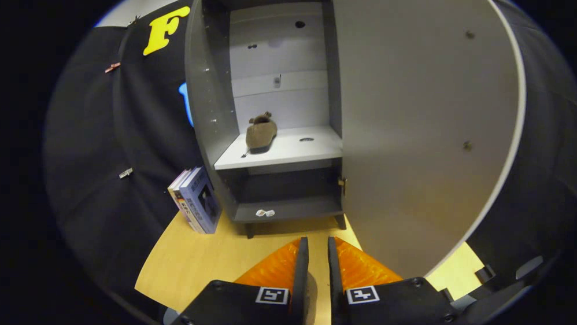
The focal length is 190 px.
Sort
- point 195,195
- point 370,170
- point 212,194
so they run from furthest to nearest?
point 212,194
point 195,195
point 370,170

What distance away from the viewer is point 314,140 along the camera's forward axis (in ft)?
1.78

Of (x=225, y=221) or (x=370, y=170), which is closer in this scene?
(x=370, y=170)

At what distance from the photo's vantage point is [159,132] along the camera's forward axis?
0.70 metres

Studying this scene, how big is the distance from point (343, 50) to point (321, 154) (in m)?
0.28

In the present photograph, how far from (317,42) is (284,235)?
76.5cm

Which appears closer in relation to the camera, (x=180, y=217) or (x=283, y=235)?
(x=283, y=235)

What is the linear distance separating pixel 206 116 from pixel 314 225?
20.08 inches

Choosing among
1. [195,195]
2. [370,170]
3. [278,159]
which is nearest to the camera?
[370,170]

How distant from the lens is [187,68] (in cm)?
33.2

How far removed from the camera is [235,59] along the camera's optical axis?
557mm

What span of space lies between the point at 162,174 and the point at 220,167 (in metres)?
0.52

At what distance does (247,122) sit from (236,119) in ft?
0.13

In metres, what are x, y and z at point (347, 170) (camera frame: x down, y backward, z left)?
(0.021, -0.419, -0.135)

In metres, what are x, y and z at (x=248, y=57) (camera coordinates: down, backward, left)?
(-0.413, -0.557, 0.157)

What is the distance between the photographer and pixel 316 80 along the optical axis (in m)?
0.60

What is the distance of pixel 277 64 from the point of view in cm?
57.4

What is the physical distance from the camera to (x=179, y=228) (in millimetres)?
662

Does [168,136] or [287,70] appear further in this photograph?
[168,136]

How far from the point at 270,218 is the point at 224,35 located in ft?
2.25

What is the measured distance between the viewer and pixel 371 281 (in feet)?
0.24

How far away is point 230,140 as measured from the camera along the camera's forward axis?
58.8 cm

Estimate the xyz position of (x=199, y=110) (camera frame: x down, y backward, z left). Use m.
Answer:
(-0.137, -0.397, 0.215)
